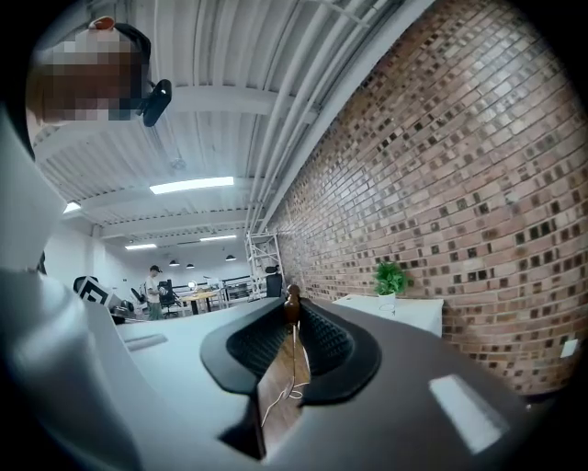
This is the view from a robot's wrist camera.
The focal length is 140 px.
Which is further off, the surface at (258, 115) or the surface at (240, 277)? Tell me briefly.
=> The surface at (240, 277), I'd say.
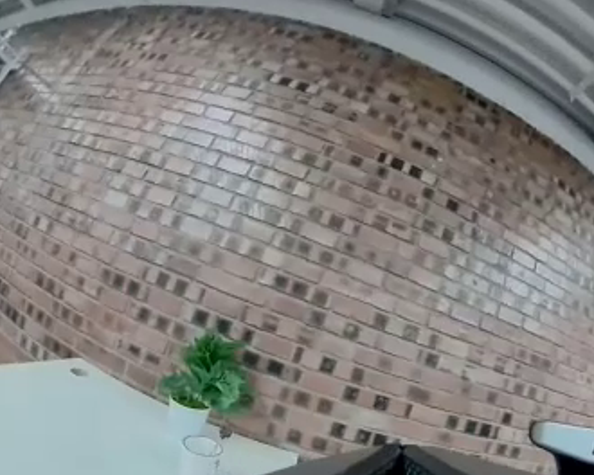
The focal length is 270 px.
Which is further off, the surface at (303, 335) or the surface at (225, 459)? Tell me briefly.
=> The surface at (303, 335), I'd say.
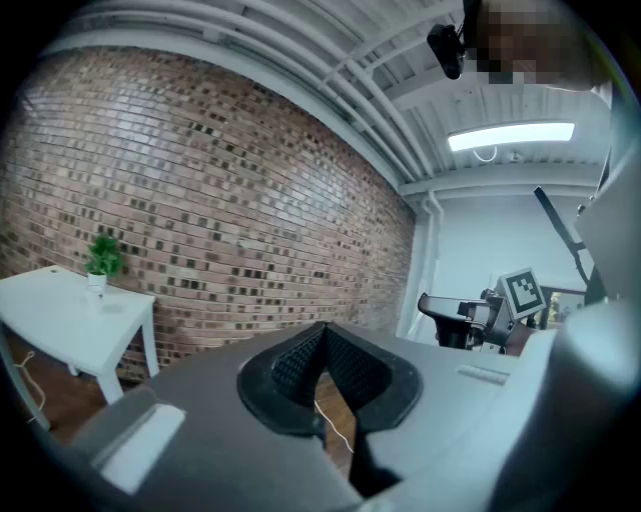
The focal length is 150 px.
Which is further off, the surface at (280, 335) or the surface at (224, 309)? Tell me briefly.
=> The surface at (224, 309), I'd say.
